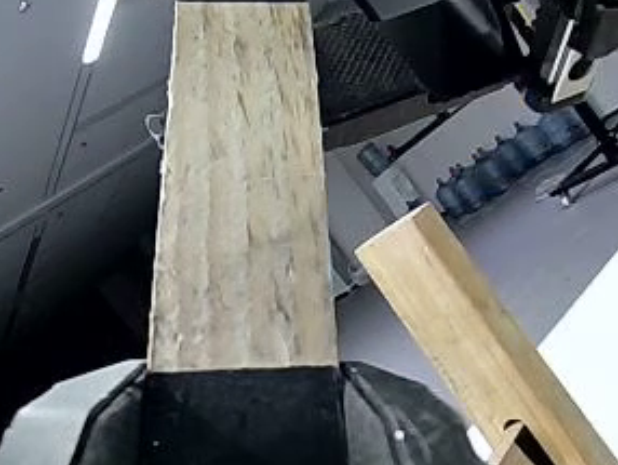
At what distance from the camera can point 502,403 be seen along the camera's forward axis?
263 millimetres

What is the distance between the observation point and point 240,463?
83mm

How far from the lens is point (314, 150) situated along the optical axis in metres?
0.118

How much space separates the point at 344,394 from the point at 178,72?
7.1 centimetres

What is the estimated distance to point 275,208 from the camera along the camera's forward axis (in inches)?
4.34

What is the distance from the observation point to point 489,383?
265 mm

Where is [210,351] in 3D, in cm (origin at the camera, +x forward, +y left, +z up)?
(9.5, 1.5, -1.7)

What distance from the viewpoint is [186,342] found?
0.096 meters

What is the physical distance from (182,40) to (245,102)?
0.021 metres

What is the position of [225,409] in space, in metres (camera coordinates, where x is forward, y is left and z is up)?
(0.088, 0.012, -0.025)

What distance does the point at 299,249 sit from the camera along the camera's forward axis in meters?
0.106

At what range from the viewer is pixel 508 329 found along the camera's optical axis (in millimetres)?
265

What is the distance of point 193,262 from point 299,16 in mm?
60

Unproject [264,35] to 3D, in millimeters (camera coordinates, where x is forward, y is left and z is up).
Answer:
(135, 9, 37)

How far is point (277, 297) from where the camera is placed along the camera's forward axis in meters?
0.100

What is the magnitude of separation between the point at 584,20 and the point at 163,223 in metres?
0.107
